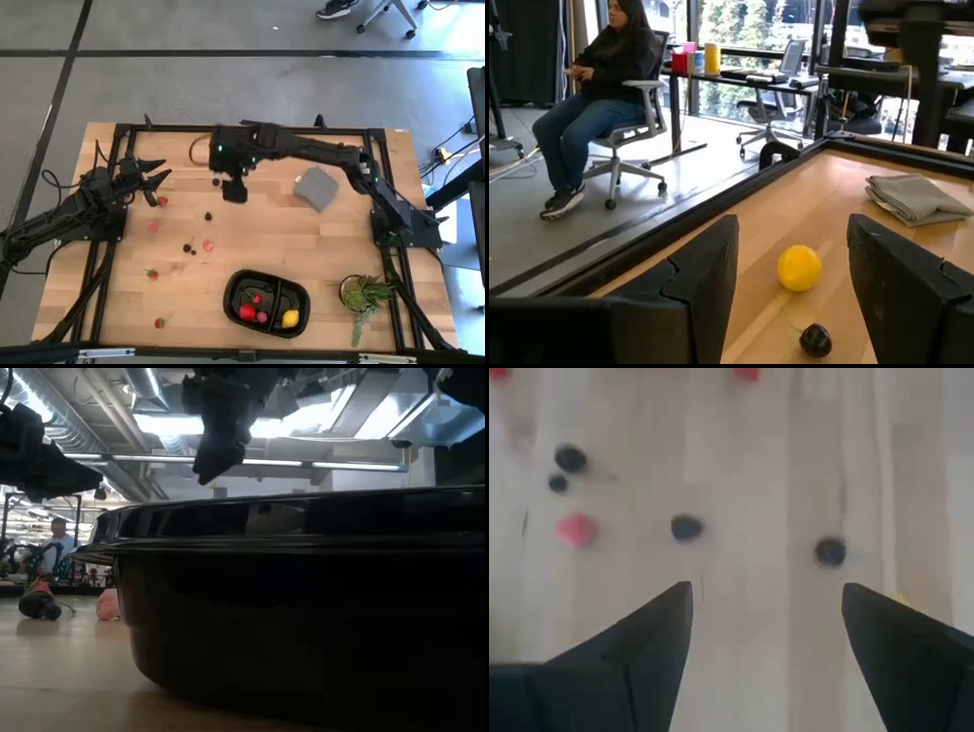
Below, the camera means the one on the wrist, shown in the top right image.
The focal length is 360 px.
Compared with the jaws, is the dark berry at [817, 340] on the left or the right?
right
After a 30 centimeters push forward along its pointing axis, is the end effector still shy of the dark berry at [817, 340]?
no
